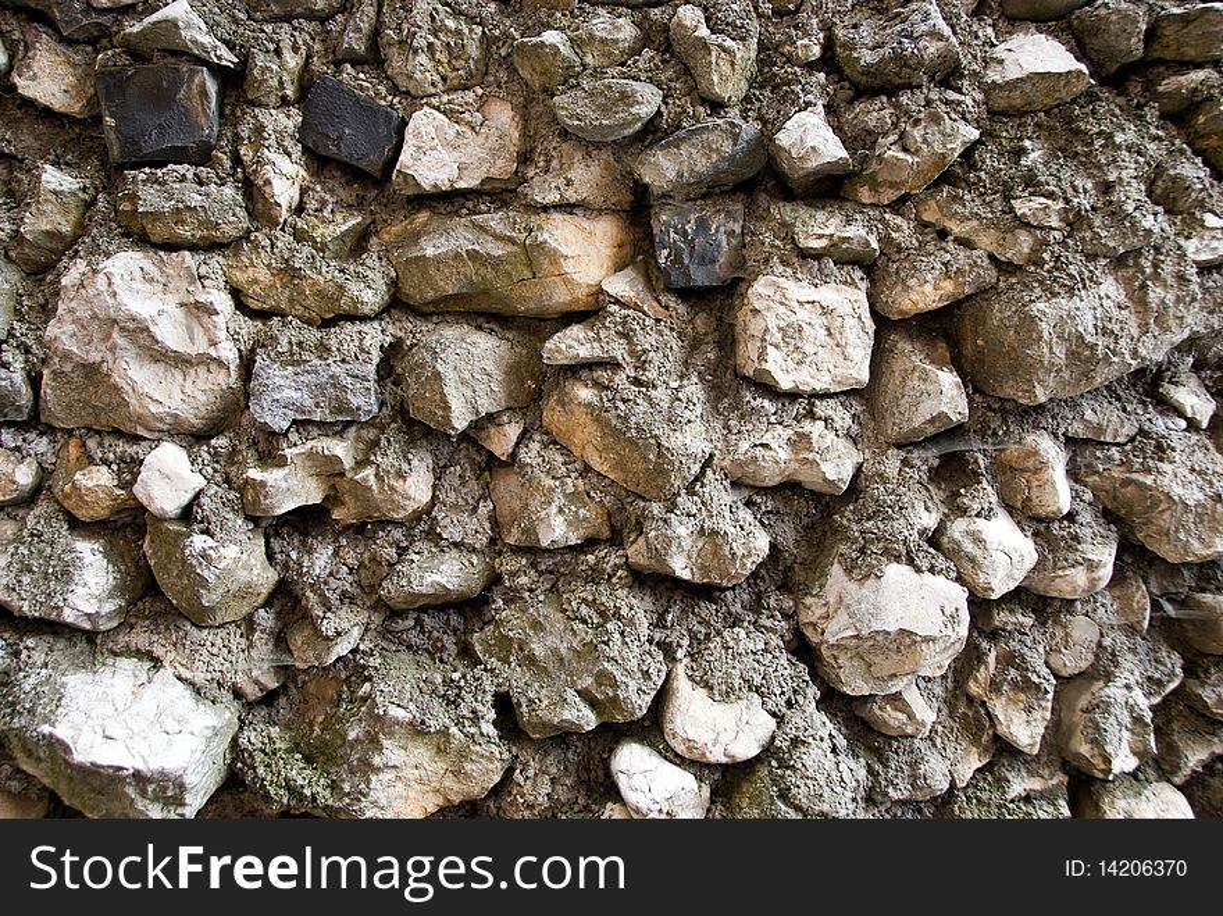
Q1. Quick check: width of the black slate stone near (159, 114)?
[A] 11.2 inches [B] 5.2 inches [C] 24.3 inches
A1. [B] 5.2 inches

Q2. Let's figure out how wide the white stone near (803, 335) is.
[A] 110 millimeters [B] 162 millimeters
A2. [B] 162 millimeters

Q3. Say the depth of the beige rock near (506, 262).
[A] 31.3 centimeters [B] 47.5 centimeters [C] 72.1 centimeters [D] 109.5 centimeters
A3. [D] 109.5 centimeters

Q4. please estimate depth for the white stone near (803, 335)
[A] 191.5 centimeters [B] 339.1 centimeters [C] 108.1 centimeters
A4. [C] 108.1 centimeters

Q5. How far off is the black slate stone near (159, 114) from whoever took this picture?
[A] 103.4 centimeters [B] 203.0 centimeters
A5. [A] 103.4 centimeters

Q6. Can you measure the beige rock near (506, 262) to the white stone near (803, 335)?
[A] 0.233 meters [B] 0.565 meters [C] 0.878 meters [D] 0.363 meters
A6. [D] 0.363 meters

